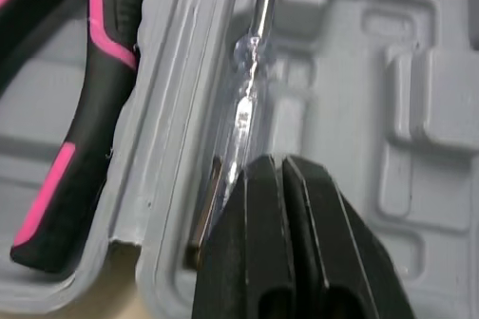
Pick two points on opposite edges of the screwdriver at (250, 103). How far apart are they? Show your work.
Real size: about 1.3 cm
Edge pixels: (224, 98), (265, 107)
Size in the image = sqrt((265 - 224)^2 + (107 - 98)^2) = 42 px
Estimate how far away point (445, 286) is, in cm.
10.4
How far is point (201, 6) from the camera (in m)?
0.105
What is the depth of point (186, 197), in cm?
9.1
